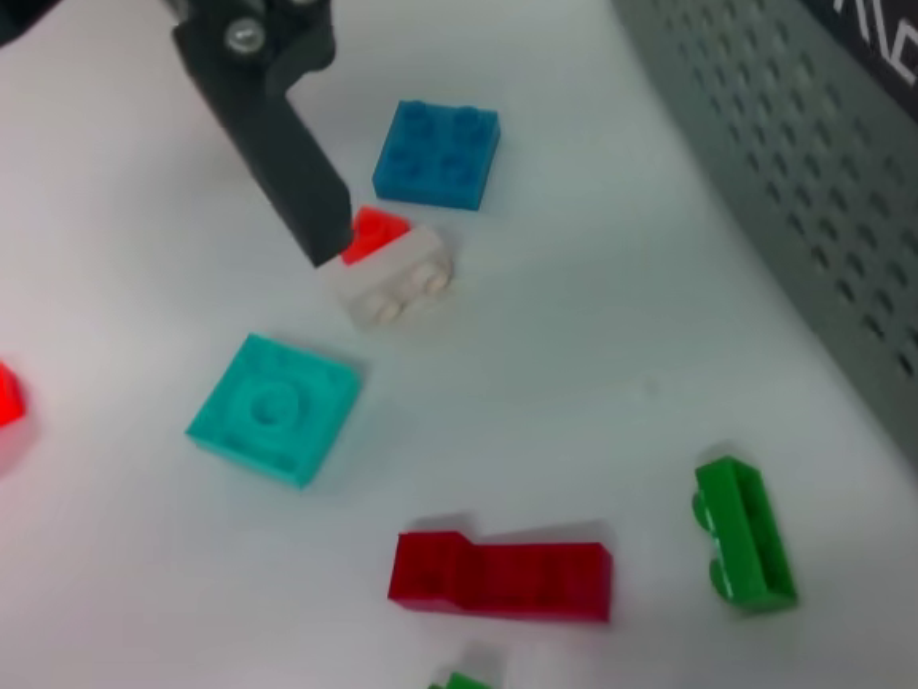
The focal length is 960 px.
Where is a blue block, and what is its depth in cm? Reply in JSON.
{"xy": [274, 413], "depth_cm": 24.5}
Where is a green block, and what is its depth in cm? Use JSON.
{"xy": [749, 570], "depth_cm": 21.1}
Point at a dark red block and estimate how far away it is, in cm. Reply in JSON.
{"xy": [536, 581], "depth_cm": 21.8}
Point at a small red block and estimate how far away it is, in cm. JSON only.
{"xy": [376, 227], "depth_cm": 27.2}
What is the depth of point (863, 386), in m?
0.23
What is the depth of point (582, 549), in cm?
21.9
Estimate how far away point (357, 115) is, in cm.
30.9
